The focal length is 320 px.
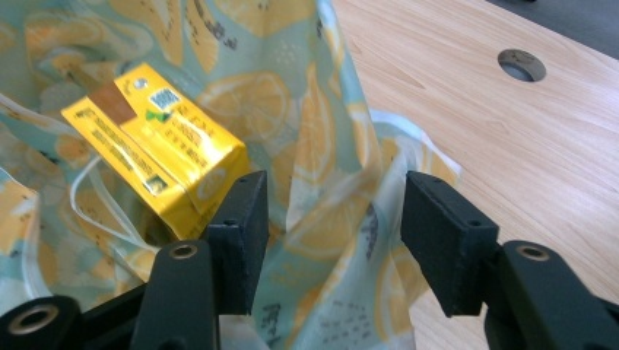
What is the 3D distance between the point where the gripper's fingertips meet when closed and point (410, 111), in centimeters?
19.5

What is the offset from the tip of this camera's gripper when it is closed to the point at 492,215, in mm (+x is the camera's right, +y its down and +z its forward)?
(127, 24, 122)

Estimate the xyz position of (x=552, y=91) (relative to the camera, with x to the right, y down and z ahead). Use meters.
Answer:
(0.236, -0.081, 0.305)

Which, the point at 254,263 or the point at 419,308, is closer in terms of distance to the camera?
the point at 254,263

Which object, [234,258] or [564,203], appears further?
[564,203]

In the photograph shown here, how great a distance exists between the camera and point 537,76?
0.315 meters

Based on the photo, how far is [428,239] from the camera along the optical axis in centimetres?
8.4

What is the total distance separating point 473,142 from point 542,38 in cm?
18.8

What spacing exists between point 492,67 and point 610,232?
0.176m

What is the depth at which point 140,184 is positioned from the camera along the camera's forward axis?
0.360 ft

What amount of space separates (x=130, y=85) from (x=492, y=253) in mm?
139

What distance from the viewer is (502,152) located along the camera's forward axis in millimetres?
264

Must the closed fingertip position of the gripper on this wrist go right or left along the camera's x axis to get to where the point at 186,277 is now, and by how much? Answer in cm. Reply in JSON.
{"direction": "left", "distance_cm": 3.2}

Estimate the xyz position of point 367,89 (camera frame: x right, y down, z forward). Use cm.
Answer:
(5.3, -7.7, 28.8)

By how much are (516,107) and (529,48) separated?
0.096m

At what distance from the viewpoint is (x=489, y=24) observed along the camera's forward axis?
35.4 centimetres

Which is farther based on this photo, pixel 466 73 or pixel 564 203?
pixel 466 73

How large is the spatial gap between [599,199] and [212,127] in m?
0.296

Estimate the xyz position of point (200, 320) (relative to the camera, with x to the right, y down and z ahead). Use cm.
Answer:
(-1.7, 2.3, 5.0)

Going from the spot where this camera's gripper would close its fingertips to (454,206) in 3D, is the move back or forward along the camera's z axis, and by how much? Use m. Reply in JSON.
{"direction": "back", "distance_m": 0.034}

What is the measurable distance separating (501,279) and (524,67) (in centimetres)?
34.0

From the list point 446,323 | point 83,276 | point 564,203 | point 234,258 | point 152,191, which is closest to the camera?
point 234,258

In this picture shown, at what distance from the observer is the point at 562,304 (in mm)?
52

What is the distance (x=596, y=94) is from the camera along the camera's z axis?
30.8cm

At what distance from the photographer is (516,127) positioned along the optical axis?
279mm

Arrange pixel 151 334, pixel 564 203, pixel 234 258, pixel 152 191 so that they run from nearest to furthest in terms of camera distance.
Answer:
pixel 151 334
pixel 234 258
pixel 152 191
pixel 564 203

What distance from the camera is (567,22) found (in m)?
1.354
